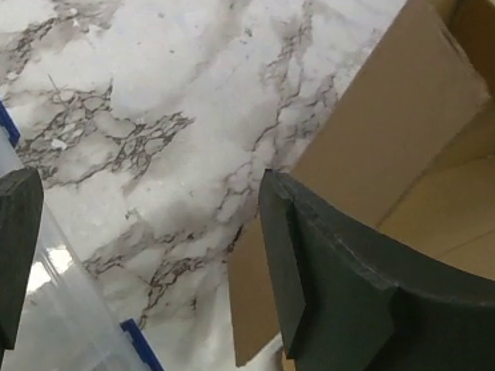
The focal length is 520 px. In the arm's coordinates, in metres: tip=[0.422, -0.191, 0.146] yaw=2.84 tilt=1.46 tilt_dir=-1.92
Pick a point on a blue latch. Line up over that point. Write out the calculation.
Blue latch: pixel (144, 350)
Where the gripper would land: (45, 291)
Error right in the picture ≈ 0.037 m
Error up in the picture ≈ -0.028 m
Picture right, in the arm's axes = (cos(yaw), sin(yaw)) = (cos(2.84), sin(2.84)) = (-0.955, 0.297)
Picture up, in the arm's axes = (-sin(yaw), cos(yaw)) = (-0.297, -0.955)
Move = error right * picture right + error up * picture up = 0.037 * (-0.955, 0.297) + (-0.028) * (-0.297, -0.955) = (-0.027, 0.038) m
Goal = tip + move = (0.422, -0.191) + (-0.027, 0.038) = (0.395, -0.153) m
Distance to move = sqrt((-0.027)^2 + 0.038^2) = 0.047 m
Lined up before moving (within 0.02 m)? 0.047 >= 0.02, so no
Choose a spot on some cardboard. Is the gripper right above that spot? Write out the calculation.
Cardboard: pixel (430, 117)
Where the gripper would land: (45, 291)
Error right in the picture ≈ 0.087 m
Error up in the picture ≈ 0.029 m
Picture right, in the arm's axes = (cos(yaw), sin(yaw)) = (cos(2.84), sin(2.84)) = (-0.955, 0.297)
Picture up, in the arm's axes = (-sin(yaw), cos(yaw)) = (-0.297, -0.955)
Move = error right * picture right + error up * picture up = 0.087 * (-0.955, 0.297) + 0.029 * (-0.297, -0.955) = (-0.092, -0.002) m
Goal = tip + move = (0.422, -0.191) + (-0.092, -0.002) = (0.330, -0.193) m
Distance to move = sqrt((-0.092)^2 + (-0.002)^2) = 0.092 m
Lined up (within 0.02 m)? 0.092 >= 0.02, so no
